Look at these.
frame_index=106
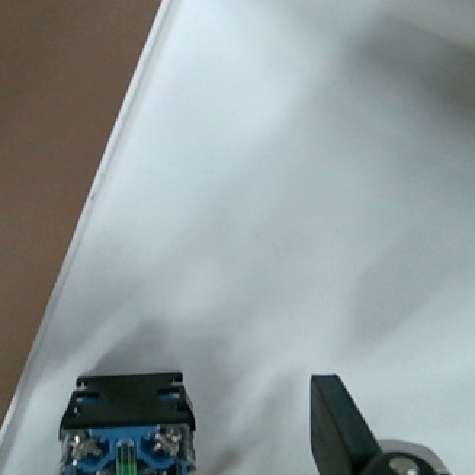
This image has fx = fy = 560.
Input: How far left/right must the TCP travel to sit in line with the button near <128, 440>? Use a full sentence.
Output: Lining my fingers up with the button near <128, 440> takes a sideways move of 4 mm to the left.
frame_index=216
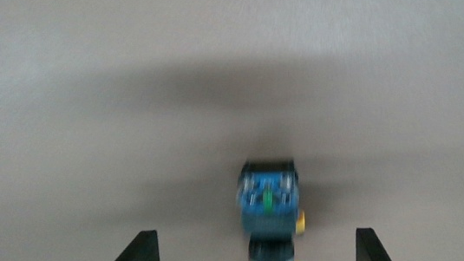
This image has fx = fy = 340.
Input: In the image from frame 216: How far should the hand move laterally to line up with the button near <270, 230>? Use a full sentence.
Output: Taken left-right from the claw, the button near <270, 230> is located 6 mm to the right.
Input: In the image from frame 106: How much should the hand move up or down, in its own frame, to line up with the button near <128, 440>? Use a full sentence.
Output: Aligning the fingers with the button near <128, 440>, as seen in the wrist camera, takes a vertical move of 10 mm down.
